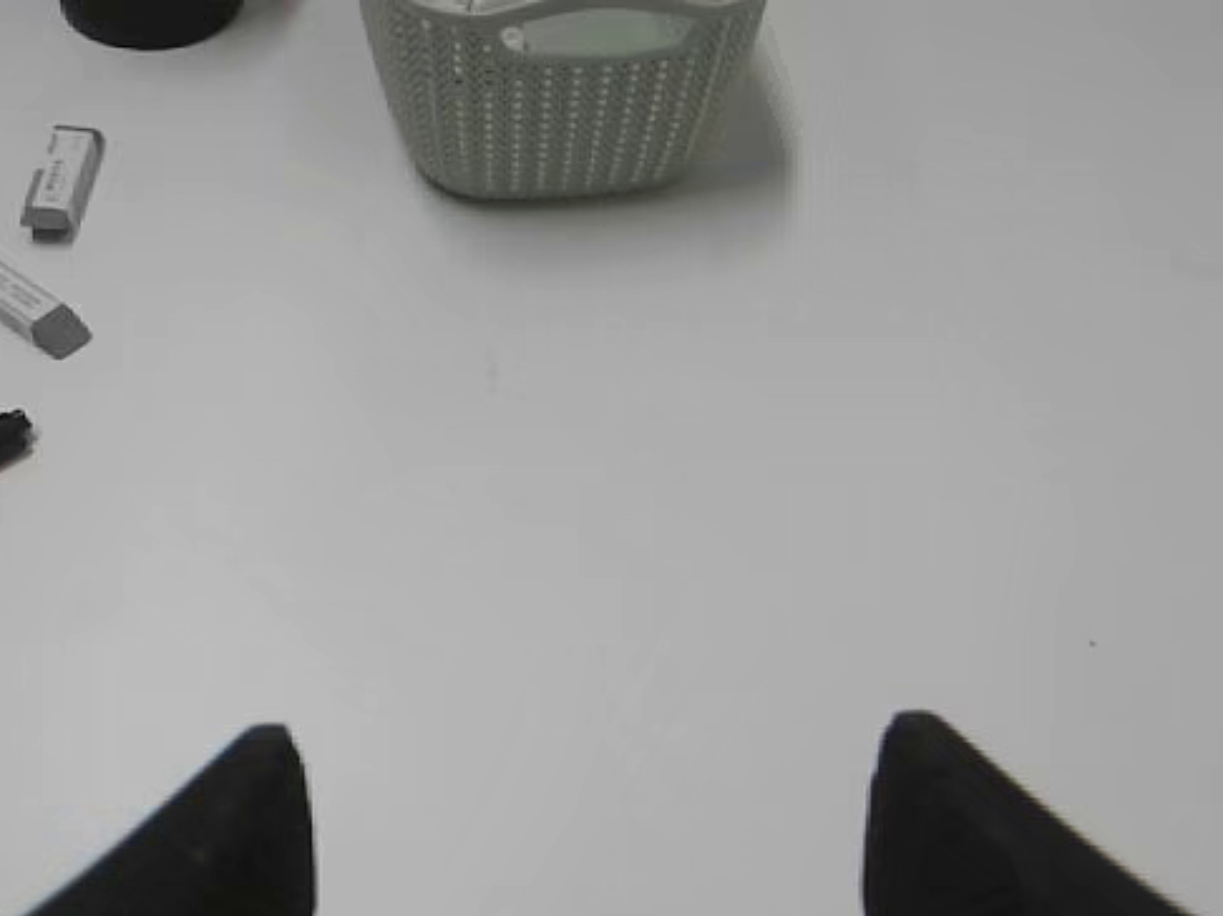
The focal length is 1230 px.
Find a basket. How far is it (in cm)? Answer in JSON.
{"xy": [519, 99], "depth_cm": 44.1}
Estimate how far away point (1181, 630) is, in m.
0.405
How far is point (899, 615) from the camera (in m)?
0.398
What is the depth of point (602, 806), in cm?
35.3
